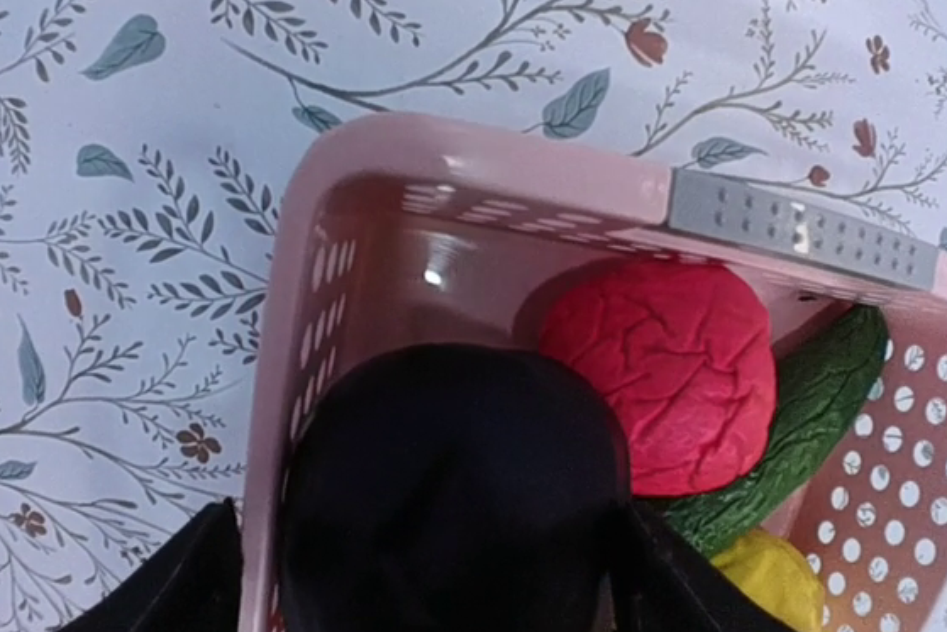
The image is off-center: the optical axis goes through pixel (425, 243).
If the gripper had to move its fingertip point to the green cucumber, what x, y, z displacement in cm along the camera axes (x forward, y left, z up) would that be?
(5.7, -12.8, 0.8)
